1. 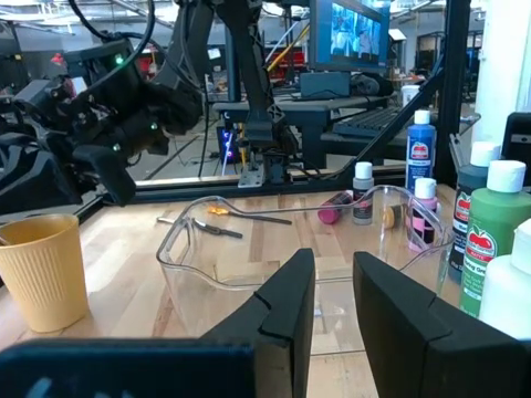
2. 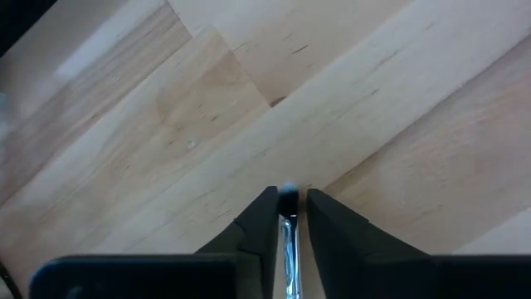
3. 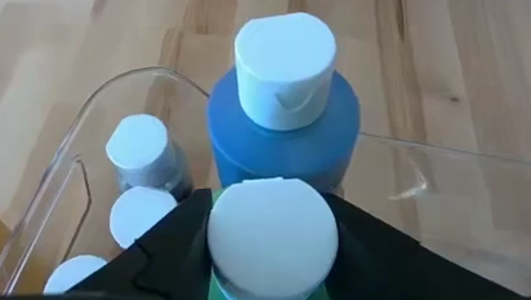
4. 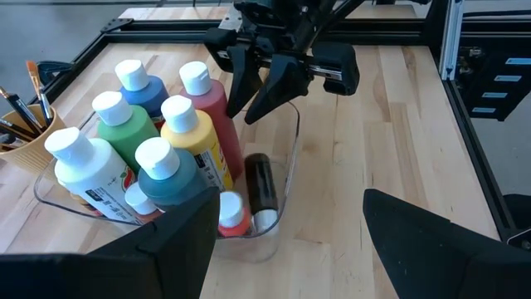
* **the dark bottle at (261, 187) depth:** 328 mm
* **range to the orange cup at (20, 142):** 299 mm
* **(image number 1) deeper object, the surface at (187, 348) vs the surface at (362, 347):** the surface at (362, 347)
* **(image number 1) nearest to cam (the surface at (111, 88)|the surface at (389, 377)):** the surface at (389, 377)
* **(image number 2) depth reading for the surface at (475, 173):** 96 mm
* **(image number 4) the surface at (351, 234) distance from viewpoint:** 318 mm
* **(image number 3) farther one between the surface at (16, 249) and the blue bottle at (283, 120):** the surface at (16, 249)
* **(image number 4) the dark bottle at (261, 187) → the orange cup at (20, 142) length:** 277 mm
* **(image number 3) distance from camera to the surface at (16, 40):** 341 mm
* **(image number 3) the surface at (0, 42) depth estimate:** 341 mm
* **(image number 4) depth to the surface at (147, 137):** 269 mm
